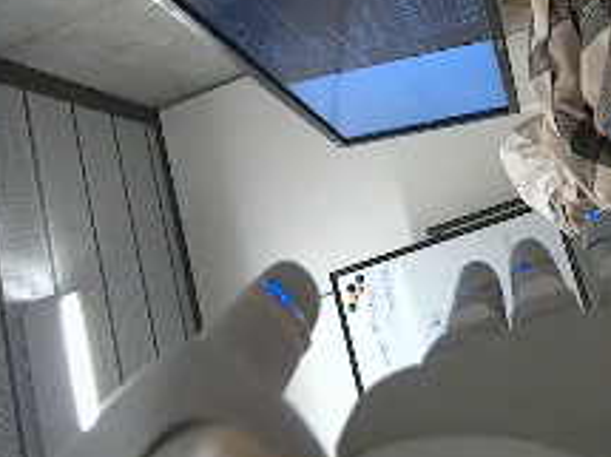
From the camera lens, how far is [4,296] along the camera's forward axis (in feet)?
6.24

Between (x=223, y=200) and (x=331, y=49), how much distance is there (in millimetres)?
1833

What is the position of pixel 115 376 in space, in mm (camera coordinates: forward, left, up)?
(2157, 561, -408)

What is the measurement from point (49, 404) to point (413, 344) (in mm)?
1024

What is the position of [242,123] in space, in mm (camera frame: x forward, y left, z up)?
(2625, 233, 402)

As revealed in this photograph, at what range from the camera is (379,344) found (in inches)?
82.39

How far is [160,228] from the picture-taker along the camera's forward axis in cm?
256.1

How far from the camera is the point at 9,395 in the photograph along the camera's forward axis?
6.025 feet

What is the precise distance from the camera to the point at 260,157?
2.59 metres

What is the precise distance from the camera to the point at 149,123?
2686mm

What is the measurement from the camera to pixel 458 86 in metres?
0.98

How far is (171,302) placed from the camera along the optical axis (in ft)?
8.22

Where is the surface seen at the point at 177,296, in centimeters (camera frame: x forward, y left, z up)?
(254.2, 45.2, -22.3)

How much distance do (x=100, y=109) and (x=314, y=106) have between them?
163.7 centimetres

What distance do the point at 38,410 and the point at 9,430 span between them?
0.291ft

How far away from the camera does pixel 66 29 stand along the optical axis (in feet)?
6.55

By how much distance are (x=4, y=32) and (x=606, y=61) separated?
1822mm

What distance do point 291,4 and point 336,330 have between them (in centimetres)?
169.6
